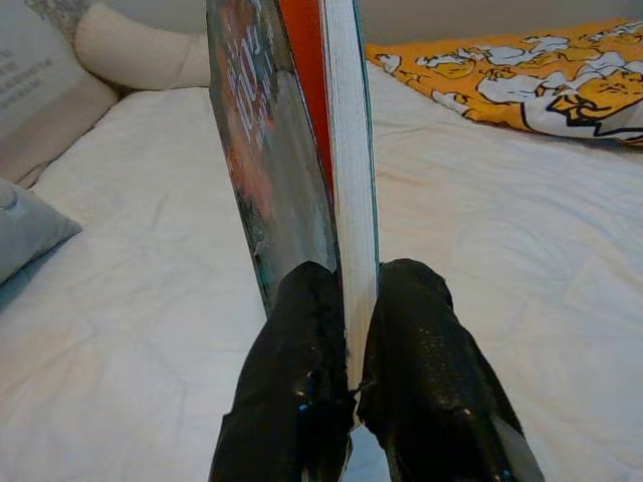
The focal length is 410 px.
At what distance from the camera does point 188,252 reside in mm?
444

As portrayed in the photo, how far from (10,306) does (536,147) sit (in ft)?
2.205

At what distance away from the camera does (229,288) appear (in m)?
0.389

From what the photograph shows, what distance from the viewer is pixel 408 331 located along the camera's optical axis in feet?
0.211

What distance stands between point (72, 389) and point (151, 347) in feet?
0.192

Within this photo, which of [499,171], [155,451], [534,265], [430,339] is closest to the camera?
[430,339]

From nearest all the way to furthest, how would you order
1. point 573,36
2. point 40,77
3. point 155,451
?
1. point 155,451
2. point 40,77
3. point 573,36

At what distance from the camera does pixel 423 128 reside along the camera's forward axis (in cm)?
69.6

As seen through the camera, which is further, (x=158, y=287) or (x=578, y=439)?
(x=158, y=287)

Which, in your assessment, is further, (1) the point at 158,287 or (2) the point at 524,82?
(2) the point at 524,82

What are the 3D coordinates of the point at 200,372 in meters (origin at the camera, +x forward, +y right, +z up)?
(0.308, -0.092, -0.101)

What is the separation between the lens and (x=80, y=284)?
0.404 meters

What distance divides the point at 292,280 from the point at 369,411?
0.088 ft

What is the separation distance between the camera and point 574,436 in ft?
0.860

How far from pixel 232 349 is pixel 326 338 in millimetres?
279

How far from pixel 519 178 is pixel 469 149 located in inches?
4.21

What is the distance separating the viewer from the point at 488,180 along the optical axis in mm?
527

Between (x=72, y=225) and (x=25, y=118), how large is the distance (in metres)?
0.380

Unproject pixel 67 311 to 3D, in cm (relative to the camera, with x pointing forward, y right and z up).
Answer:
(36.9, -23.1, -6.7)

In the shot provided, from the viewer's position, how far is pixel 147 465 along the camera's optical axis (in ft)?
0.831

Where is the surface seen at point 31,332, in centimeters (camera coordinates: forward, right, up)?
(34.9, -24.9, -8.1)

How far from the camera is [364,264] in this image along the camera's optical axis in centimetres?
7.3

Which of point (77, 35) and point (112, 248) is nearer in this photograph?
point (112, 248)
